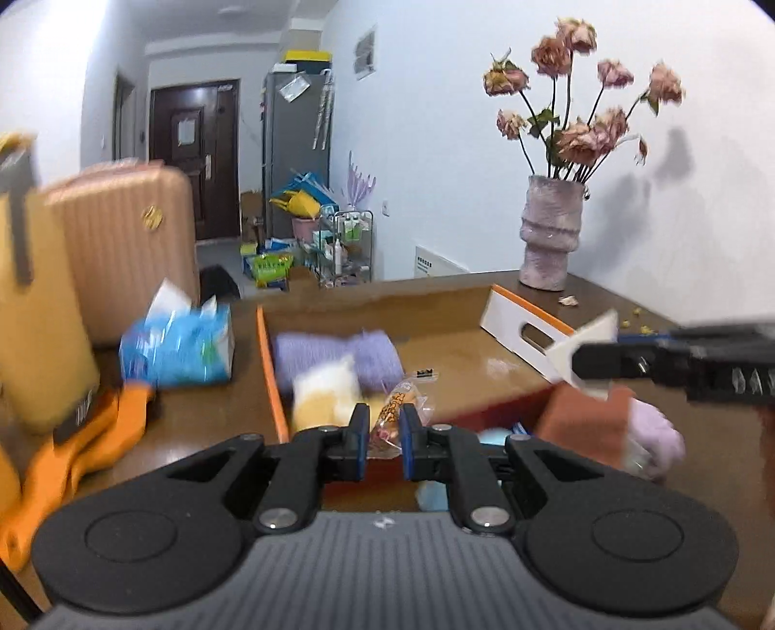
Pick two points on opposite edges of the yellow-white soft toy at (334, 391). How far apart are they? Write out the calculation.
True size: about 5.9 cm
Opposite edges: (293, 396), (360, 388)
Size in the image = sqrt((360 - 293)^2 + (396 - 388)^2) = 67 px
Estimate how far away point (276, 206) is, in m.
2.790
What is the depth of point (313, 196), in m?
2.516
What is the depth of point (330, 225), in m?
2.147
